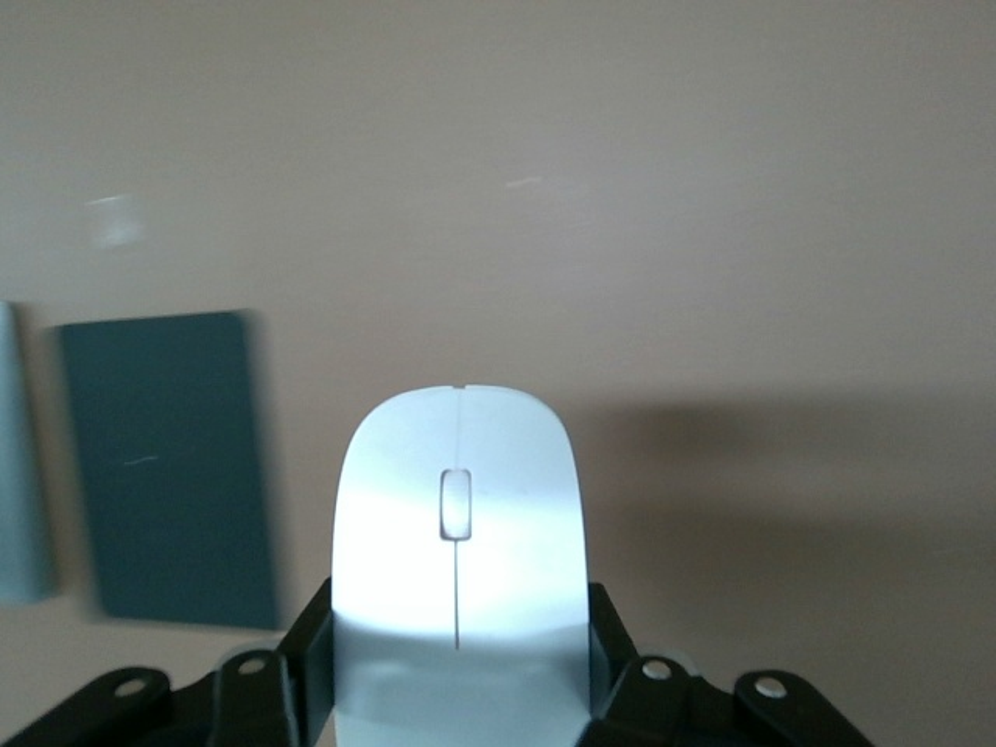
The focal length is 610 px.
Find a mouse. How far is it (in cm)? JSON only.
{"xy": [461, 567], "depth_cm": 13.6}
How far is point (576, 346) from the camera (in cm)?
31.6
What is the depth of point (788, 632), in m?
0.308
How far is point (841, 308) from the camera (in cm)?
28.2
